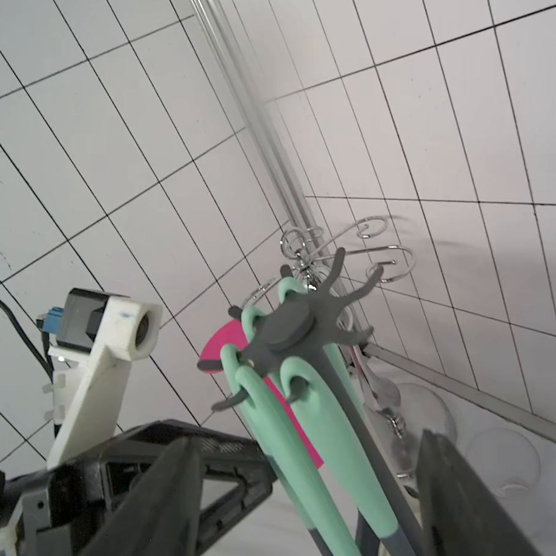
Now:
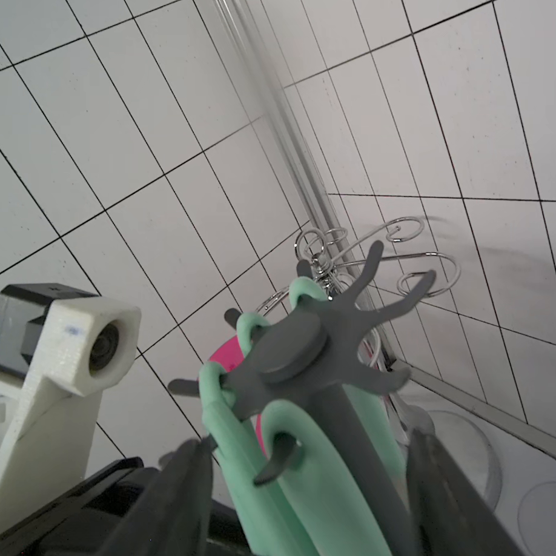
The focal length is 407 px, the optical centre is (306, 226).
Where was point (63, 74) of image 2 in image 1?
[68, 94]
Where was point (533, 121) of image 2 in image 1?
[470, 140]
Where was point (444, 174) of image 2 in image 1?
[404, 180]
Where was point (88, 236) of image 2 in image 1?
[93, 239]
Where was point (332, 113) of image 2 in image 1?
[309, 126]
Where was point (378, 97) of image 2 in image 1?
[348, 114]
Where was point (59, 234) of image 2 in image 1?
[67, 238]
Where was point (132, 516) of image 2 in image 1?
on the gripper
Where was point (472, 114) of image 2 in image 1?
[424, 132]
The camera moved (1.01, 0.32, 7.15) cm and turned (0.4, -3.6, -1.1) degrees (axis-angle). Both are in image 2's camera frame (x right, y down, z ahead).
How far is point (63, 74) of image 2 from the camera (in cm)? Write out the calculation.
In image 1: (68, 94)
Lens distortion: small, but non-square pixels can throw off triangulation
Depth ≈ 45.6 cm
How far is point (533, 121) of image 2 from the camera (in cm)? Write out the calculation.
In image 1: (470, 140)
Lens distortion: small, but non-square pixels can throw off triangulation
Depth ≈ 31.9 cm
